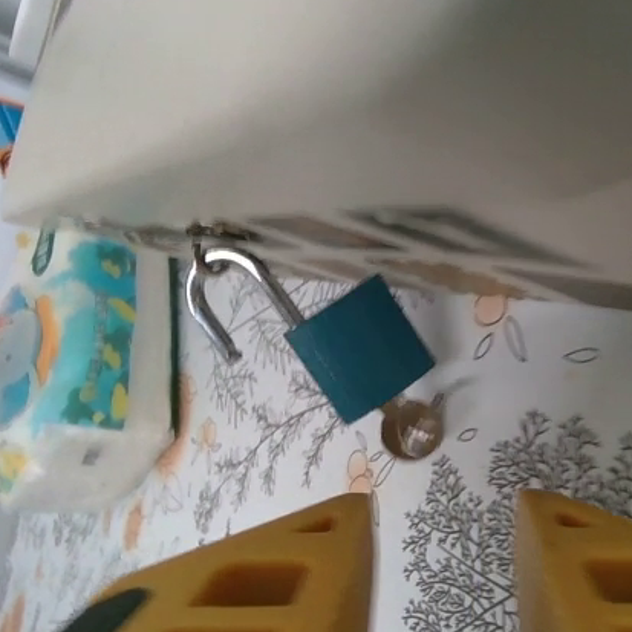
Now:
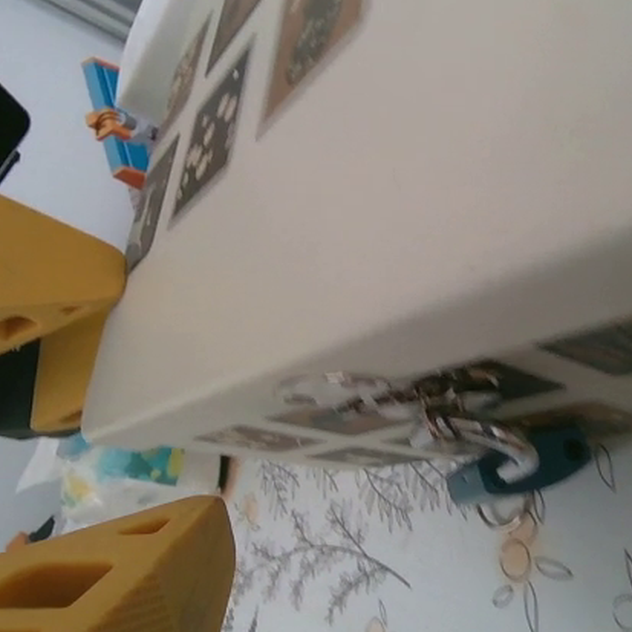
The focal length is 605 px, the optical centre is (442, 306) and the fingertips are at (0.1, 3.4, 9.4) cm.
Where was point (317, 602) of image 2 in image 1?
[291, 474]
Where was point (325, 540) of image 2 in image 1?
[291, 413]
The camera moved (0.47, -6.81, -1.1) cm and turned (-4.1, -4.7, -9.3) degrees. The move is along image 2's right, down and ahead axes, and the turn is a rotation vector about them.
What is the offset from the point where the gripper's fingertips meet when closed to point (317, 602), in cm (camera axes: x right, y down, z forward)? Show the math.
Match in image 1: (291, 474)
Lens distortion: small
With the camera's turn undone = (291, 474) rotated by (4.1, 4.7, 9.3) degrees = (324, 404)
Disparity in y = 404 - 602 = -198 px
Pixels from centre = 404 - 306 = 98 px
Depth = (focal length × move down - pixels from centre × move ahead) / disparity = (605 × (-6.81) - 98 × (-1.1)) / (-198) = (-4120.05 - (-107.8)) / (-198) = -4012.25 / (-198) = 20.3 cm
Right of the camera = (x - centre x) × depth / focal length = (317 - 442) × 20.3 / 605 = -4.2 cm
Down from the camera = (y - centre y) × depth / focal length = (602 - 306) × 20.3 / 605 = 9.9 cm
Offset = (right, down, depth) - fingertips = (-4.2, 9.9, 20.3) - (0.1, 3.4, 9.4) = (-4.3, 6.5, 10.9) cm
Is that point where the fingertips would close? no
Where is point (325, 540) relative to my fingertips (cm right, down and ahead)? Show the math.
Match in image 1: (291, 413)
Lens distortion: small
With the camera's turn undone = (291, 413) rotated by (4.1, 4.7, 9.3) degrees = (332, 346)
Disparity in y = 346 - 540 = -194 px
Pixels from centre = 346 - 306 = 40 px
Depth = (focal length × move down - pixels from centre × move ahead) / disparity = (605 × (-6.81) - 40 × (-1.1)) / (-194) = (-4120.05 - (-44)) / (-194) = -4076.05 / (-194) = 21.0 cm
Right of the camera = (x - centre x) × depth / focal length = (325 - 442) × 21.0 / 605 = -4.1 cm
Down from the camera = (y - centre y) × depth / focal length = (540 - 306) × 21.0 / 605 = 8.1 cm
Offset = (right, down, depth) - fingertips = (-4.1, 8.1, 21.0) - (0.1, 3.4, 9.4) = (-4.2, 4.7, 11.6) cm
Is that point where the fingertips would close? no
